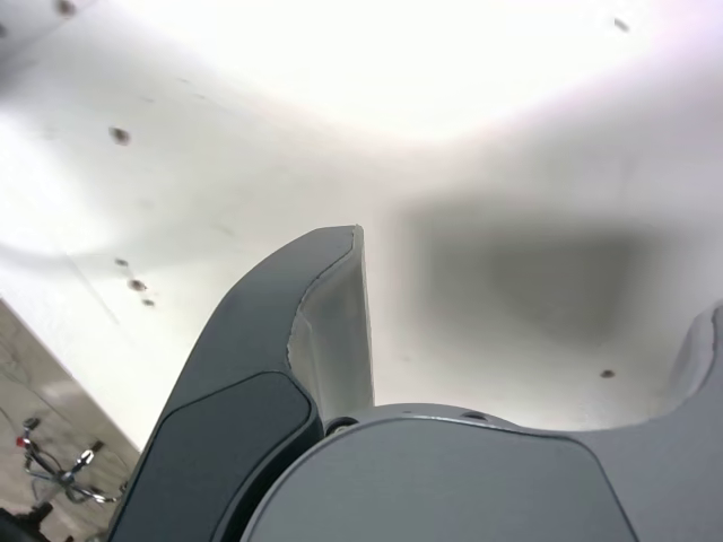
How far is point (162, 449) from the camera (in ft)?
0.221

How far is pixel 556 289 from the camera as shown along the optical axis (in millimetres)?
248

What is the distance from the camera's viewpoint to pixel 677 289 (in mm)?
229

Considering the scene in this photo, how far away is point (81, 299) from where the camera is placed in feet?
1.181

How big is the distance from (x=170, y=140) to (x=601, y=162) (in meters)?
0.232

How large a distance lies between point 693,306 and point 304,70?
0.237 m

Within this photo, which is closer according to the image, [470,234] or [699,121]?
[699,121]

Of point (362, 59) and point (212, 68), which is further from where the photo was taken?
point (212, 68)

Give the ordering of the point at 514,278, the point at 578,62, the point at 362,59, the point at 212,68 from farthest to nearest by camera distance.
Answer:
1. the point at 514,278
2. the point at 212,68
3. the point at 362,59
4. the point at 578,62

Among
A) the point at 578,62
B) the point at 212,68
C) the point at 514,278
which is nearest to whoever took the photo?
the point at 578,62

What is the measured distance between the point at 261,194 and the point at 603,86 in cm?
18.3

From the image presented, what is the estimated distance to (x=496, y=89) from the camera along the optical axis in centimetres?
20.0

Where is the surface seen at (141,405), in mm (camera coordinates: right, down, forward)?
(-211, 131, 428)

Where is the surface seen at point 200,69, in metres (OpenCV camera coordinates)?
(-0.083, -0.106, 0.230)

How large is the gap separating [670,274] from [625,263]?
0.075ft

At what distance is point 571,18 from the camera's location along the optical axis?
17.9cm

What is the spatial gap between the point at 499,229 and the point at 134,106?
8.56 inches

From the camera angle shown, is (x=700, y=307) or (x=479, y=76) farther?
(x=700, y=307)

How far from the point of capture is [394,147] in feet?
0.744

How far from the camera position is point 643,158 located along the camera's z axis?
20.0 centimetres

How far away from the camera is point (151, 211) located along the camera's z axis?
0.291 meters

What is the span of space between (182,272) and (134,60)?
13.9 centimetres

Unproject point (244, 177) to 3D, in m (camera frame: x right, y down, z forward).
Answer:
(-0.067, -0.055, 0.259)
